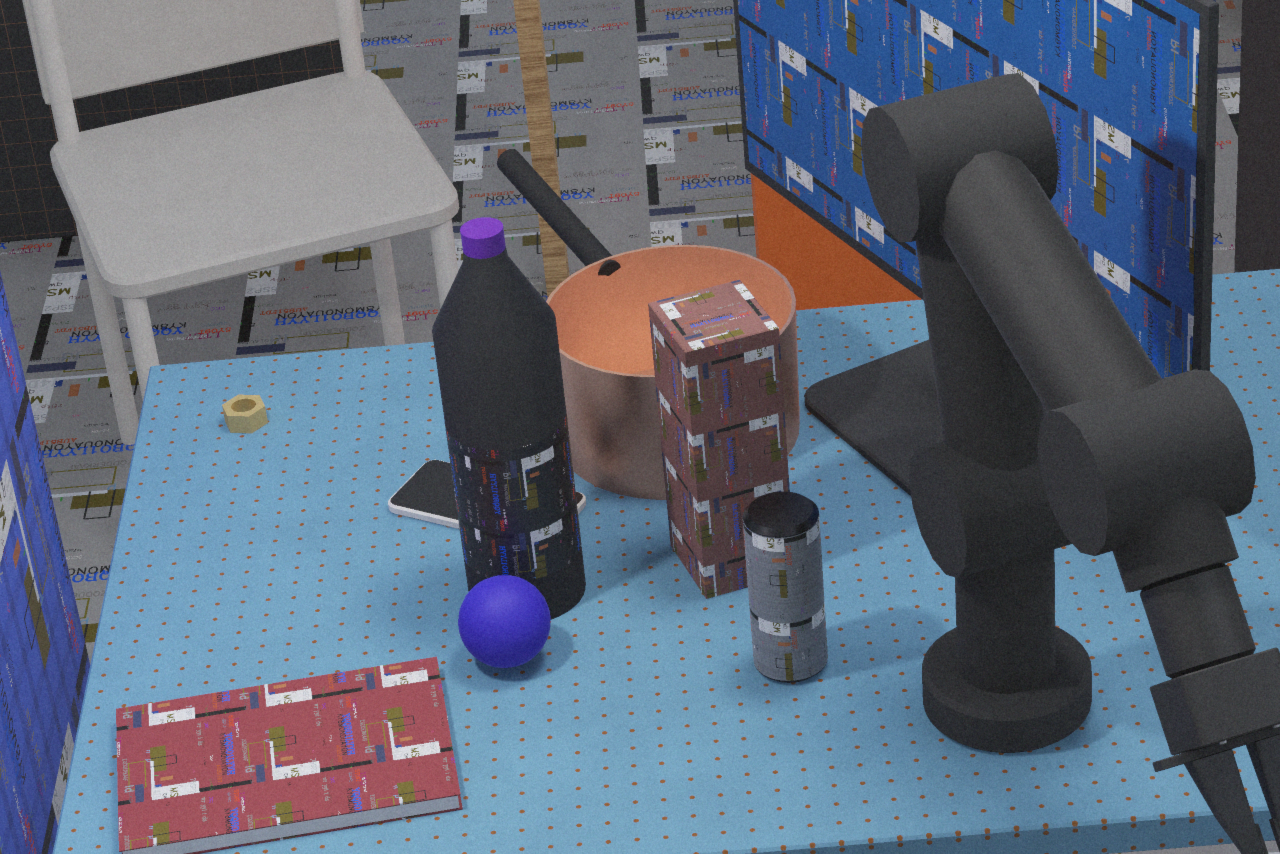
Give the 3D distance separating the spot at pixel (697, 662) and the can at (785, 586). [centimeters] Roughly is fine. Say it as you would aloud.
twelve centimetres
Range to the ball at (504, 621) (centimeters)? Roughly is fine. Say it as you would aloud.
two hundred fourteen centimetres
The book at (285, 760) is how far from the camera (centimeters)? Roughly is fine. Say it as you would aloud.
two hundred nine centimetres
